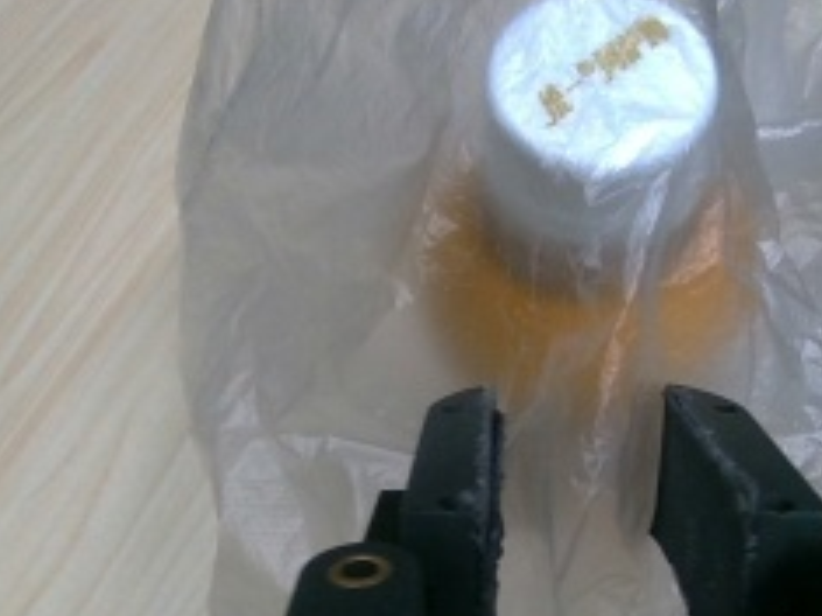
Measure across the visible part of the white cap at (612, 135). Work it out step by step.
Physical span ≈ 2.7 cm
Edges: (492, 131), (709, 139)
Span in the image = sqrt((709 - 492)^2 + (139 - 131)^2) = 217 px
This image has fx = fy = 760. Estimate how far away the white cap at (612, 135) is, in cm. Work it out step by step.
Distance from the camera = focal length * physical span / span in the image = 760 * 2.7 / 217 = 9.5 cm
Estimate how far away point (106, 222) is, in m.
0.284
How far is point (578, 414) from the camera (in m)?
0.102
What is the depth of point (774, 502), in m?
0.076
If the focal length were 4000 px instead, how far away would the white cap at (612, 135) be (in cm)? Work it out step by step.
Distance from the camera = focal length * physical span / span in the image = 4000 * 2.7 / 217 = 49.8 cm
